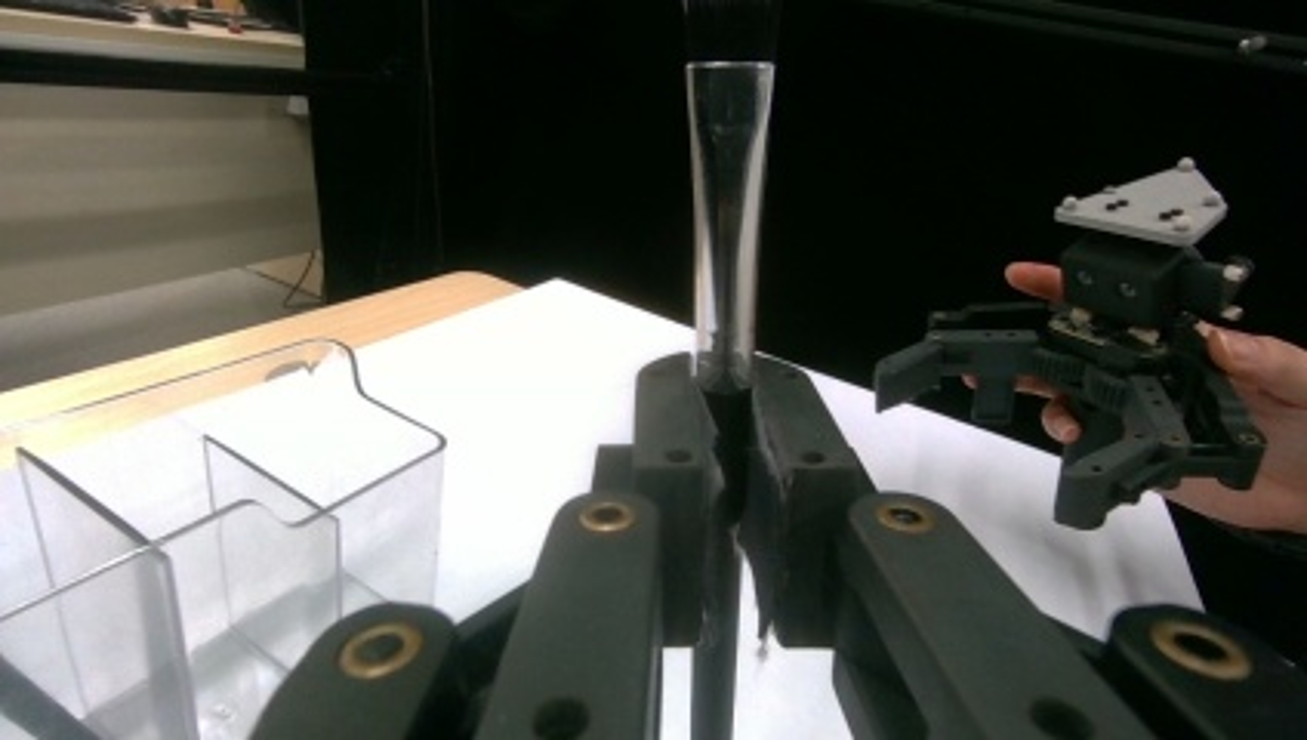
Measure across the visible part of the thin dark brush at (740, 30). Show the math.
Physical size ≈ 1.0 cm
Opposite edges: (688, 30), (775, 30)
Size in the image = 775 - 688 = 87 px
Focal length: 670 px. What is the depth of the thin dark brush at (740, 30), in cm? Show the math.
Depth = focal length × physical size / size in the image = 670 × 1.0 / 87 = 7.7 cm
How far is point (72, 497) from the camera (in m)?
0.148
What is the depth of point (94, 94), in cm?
119.9
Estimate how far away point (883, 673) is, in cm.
7.0
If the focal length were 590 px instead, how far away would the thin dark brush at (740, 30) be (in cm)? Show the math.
Depth = focal length × physical size / size in the image = 590 × 1.0 / 87 = 6.8 cm
